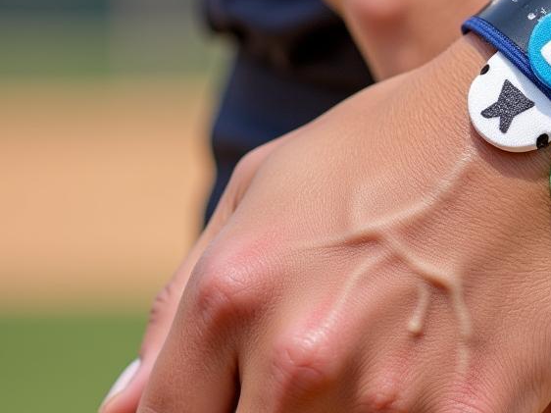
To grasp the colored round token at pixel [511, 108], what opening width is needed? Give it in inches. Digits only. 0.8
